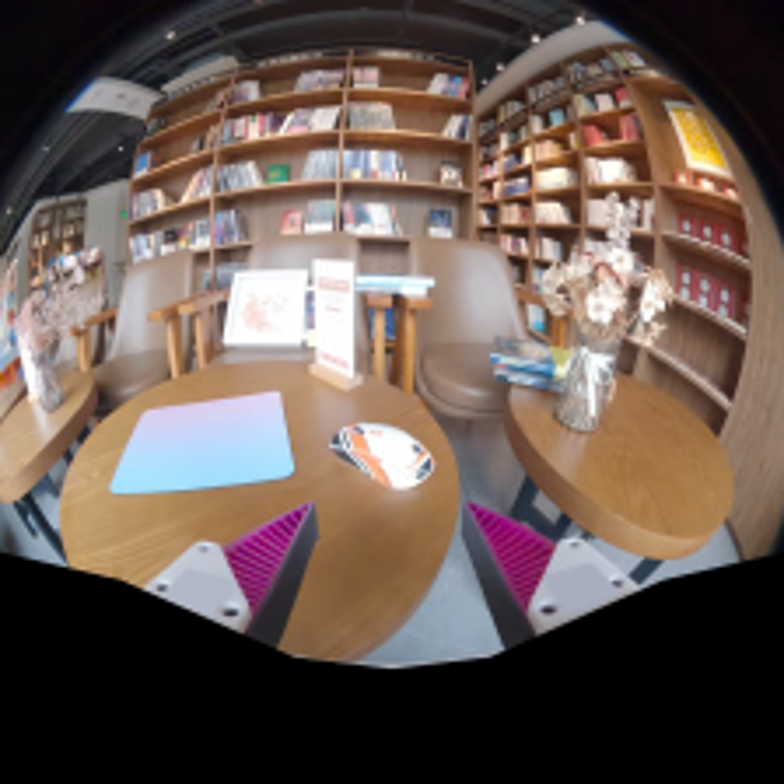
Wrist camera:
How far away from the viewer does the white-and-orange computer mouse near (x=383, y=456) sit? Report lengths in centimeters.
32.5
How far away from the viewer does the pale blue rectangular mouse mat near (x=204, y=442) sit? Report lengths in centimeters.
35.1
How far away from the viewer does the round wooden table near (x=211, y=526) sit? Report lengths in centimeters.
24.2
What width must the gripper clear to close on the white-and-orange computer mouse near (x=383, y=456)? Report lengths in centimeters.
5.9
